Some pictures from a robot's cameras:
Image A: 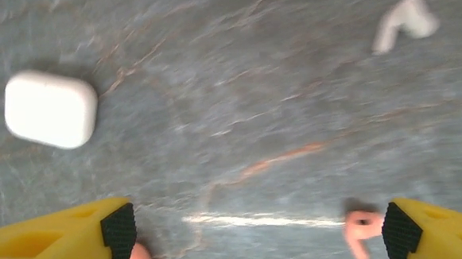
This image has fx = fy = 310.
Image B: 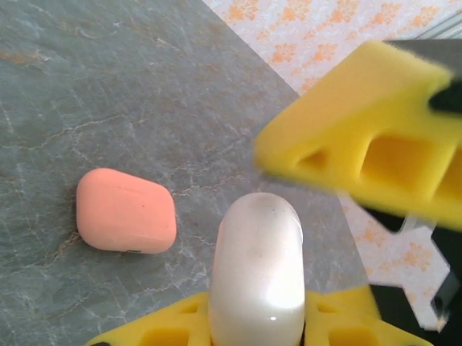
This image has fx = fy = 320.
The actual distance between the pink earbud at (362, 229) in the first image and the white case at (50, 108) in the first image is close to 20.0 cm.
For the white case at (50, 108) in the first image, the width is 5.7 cm.
